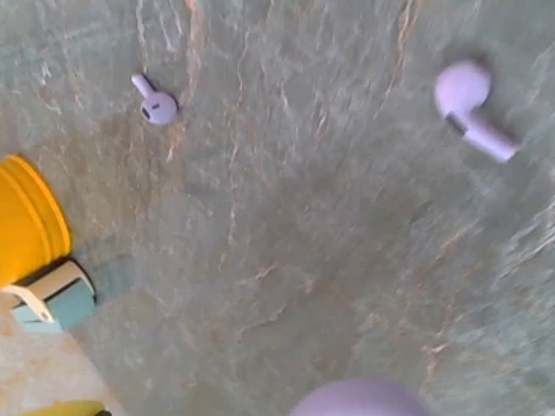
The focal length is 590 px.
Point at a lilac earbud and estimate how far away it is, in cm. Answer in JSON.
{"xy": [461, 90], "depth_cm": 17.1}
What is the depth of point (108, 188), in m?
0.379
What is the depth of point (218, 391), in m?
0.413
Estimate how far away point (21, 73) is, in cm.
38.5
